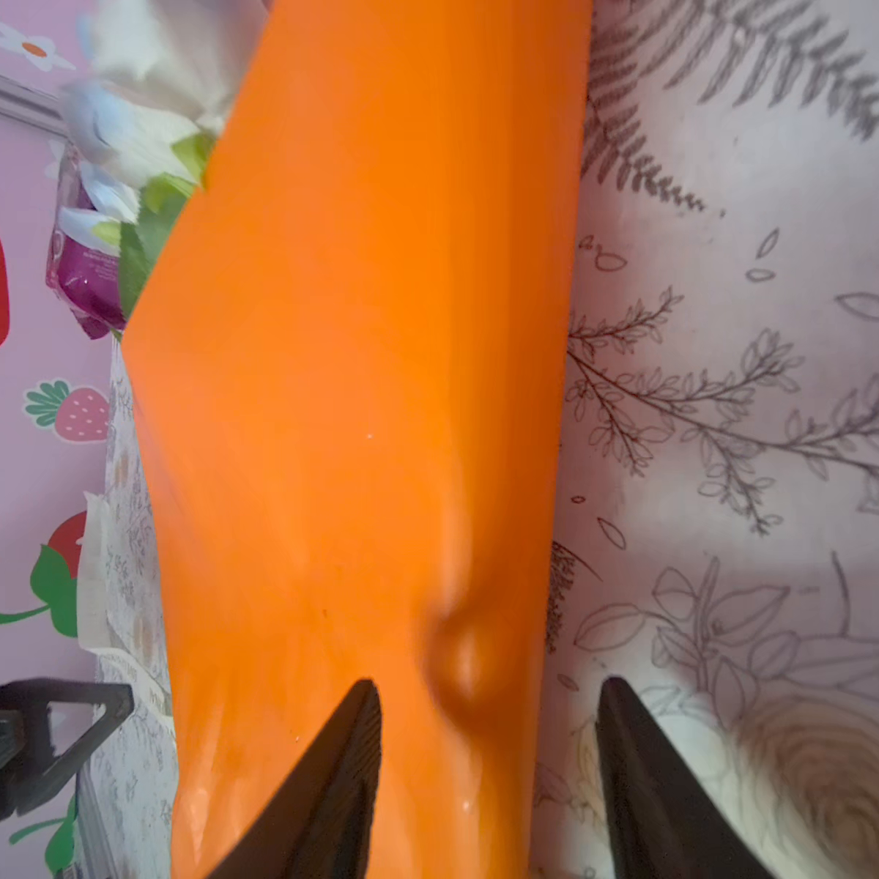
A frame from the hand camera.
<question>Would it be wrong to say the purple snack packet at <80, 279> is in the left half of the picture?</question>
<answer>No</answer>
<question>If the gripper pushed the purple snack packet at <80, 279> sideways away from itself, which way would the purple snack packet at <80, 279> slide, left or right, from the camera's view?</question>
<answer>Left</answer>
